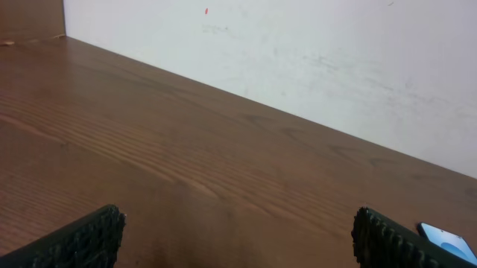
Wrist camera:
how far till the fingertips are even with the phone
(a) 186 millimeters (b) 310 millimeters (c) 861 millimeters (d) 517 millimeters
a
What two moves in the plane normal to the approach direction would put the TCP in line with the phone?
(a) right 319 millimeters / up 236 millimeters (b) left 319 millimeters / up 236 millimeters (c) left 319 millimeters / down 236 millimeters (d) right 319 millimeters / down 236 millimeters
d
